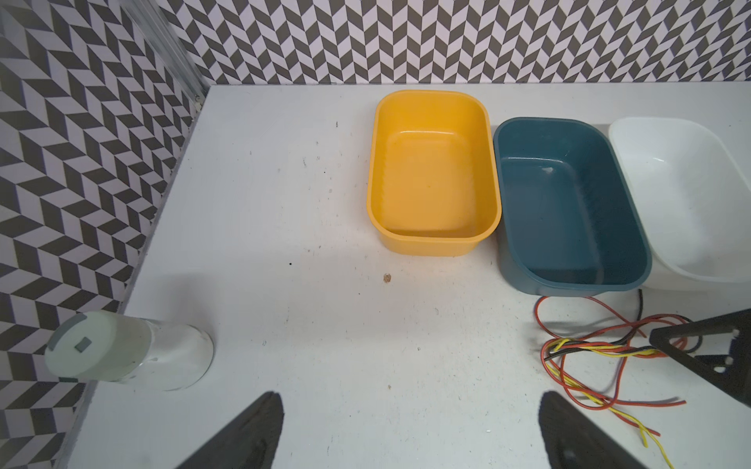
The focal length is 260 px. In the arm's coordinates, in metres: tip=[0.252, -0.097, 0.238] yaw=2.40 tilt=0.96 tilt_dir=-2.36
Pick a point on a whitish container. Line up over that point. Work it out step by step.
Whitish container: pixel (103, 346)
Where the gripper would land: (386, 407)
Offset right in the picture ≈ -0.230 m
Offset up in the picture ≈ 0.044 m
Picture right, in the arm's axes = (cos(yaw), sin(yaw)) = (cos(2.40), sin(2.40)) = (-0.737, 0.675)
Picture up, in the arm's axes = (-sin(yaw), cos(yaw)) = (-0.675, -0.737)
Move = offset right * picture right + offset up * picture up = -0.230 * (-0.737, 0.675) + 0.044 * (-0.675, -0.737) = (0.140, -0.188) m
Target = tip + move = (0.252, -0.097) + (0.140, -0.188) = (0.392, -0.285) m
Length of the move = sqrt(0.140^2 + (-0.188)^2) = 0.234 m
Lined up to begin with (within 0.02 m)? 0.234 >= 0.02, so no
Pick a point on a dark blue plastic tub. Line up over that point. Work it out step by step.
Dark blue plastic tub: pixel (572, 240)
Where the gripper would land: (386, 407)
Offset right in the picture ≈ 0.272 m
Offset up in the picture ≈ 0.204 m
Picture right, in the arm's axes = (cos(yaw), sin(yaw)) = (cos(2.40), sin(2.40)) = (-0.737, 0.675)
Picture up, in the arm's axes = (-sin(yaw), cos(yaw)) = (-0.675, -0.737)
Move = offset right * picture right + offset up * picture up = 0.272 * (-0.737, 0.675) + 0.204 * (-0.675, -0.737) = (-0.338, 0.033) m
Target = tip + move = (0.252, -0.097) + (-0.338, 0.033) = (-0.086, -0.064) m
Length of the move = sqrt((-0.338)^2 + 0.033^2) = 0.340 m
Lined up to begin with (within 0.02 m)? 0.340 >= 0.02, so no
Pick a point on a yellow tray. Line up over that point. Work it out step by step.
Yellow tray: pixel (434, 196)
Where the gripper would land: (386, 407)
Offset right in the picture ≈ 0.073 m
Offset up in the picture ≈ 0.274 m
Picture right, in the arm's axes = (cos(yaw), sin(yaw)) = (cos(2.40), sin(2.40)) = (-0.737, 0.675)
Picture up, in the arm's axes = (-sin(yaw), cos(yaw)) = (-0.675, -0.737)
Move = offset right * picture right + offset up * picture up = 0.073 * (-0.737, 0.675) + 0.274 * (-0.675, -0.737) = (-0.239, -0.153) m
Target = tip + move = (0.252, -0.097) + (-0.239, -0.153) = (0.013, -0.250) m
Length of the move = sqrt((-0.239)^2 + (-0.153)^2) = 0.284 m
Lined up to begin with (within 0.02 m)? 0.284 >= 0.02, so no
